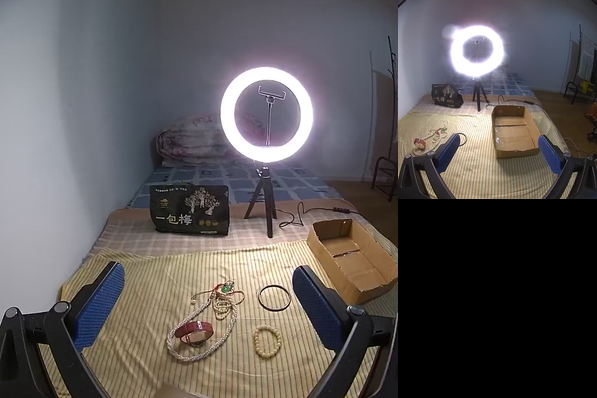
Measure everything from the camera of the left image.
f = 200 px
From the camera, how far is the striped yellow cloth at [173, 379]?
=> Roughly 24.2 cm.
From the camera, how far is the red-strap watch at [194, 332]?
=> Roughly 28.9 cm.
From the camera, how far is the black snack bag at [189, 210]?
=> Roughly 59.5 cm.
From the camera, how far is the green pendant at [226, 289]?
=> Roughly 41.9 cm.
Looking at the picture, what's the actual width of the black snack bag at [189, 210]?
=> Looks like 14.7 cm.
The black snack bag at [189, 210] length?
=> Maybe 24.3 cm.
